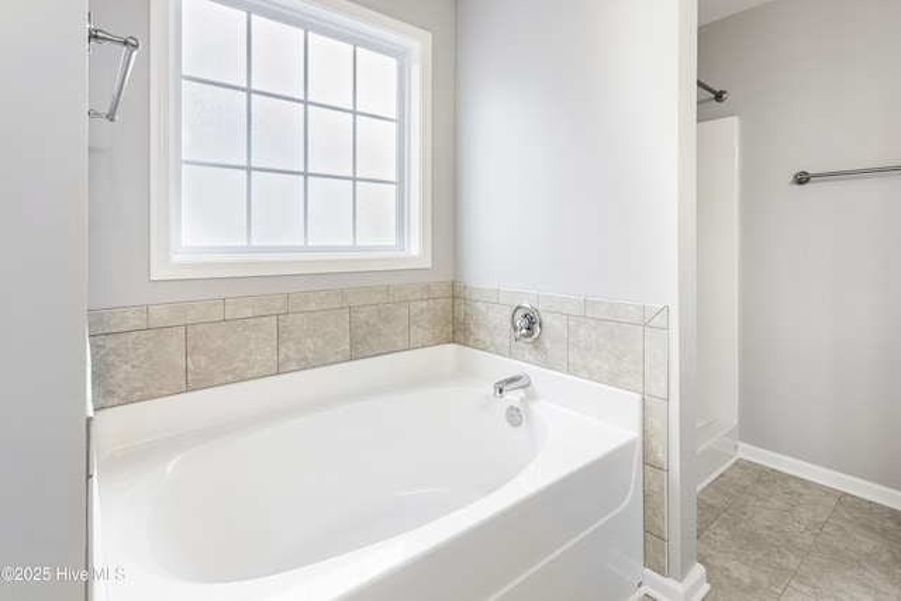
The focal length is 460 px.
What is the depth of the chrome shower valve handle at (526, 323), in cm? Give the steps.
Endpoints: (526, 303), (526, 343)
True size ≈ 17.4 cm
Size in pixels = 343 - 303 = 40 px
Depth = focal length · true size / size in pixels = 460 · 17.4 / 40 = 200.1 cm
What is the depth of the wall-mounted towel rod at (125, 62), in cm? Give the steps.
Endpoints: (89, 13), (89, 117)
True size ≈ 26.5 cm
Size in pixels = 117 - 13 = 104 px
Depth = focal length · true size / size in pixels = 460 · 26.5 / 104 = 117.2 cm
